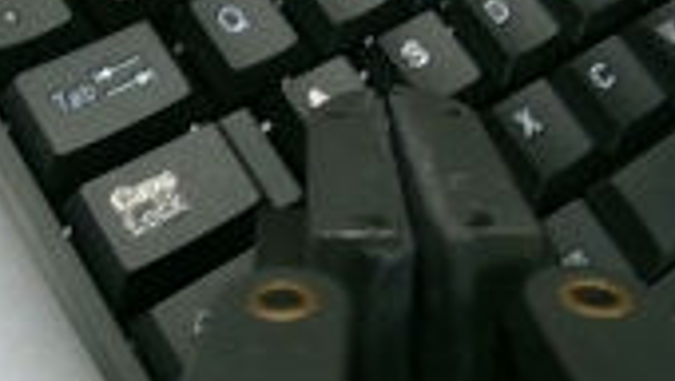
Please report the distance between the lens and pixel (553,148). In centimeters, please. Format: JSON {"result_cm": 13.8}
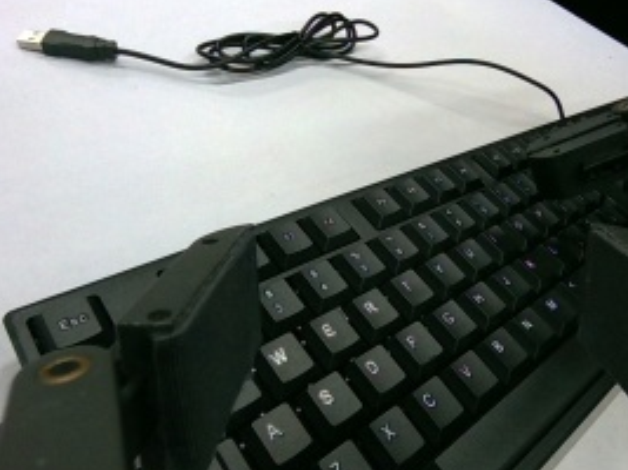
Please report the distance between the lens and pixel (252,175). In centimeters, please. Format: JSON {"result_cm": 25.1}
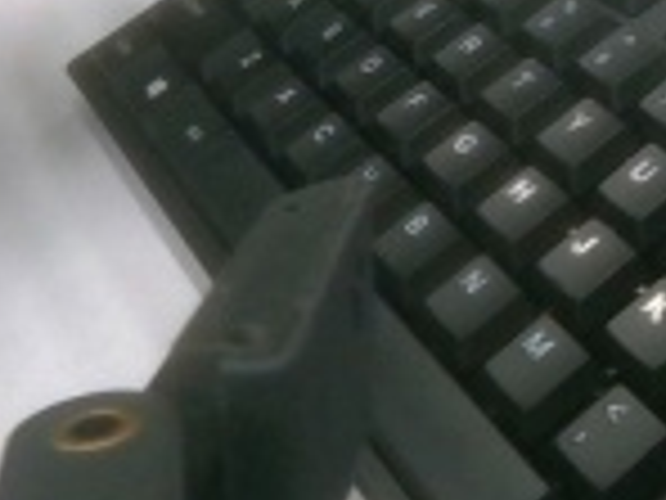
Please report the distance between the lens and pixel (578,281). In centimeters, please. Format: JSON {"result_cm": 16.6}
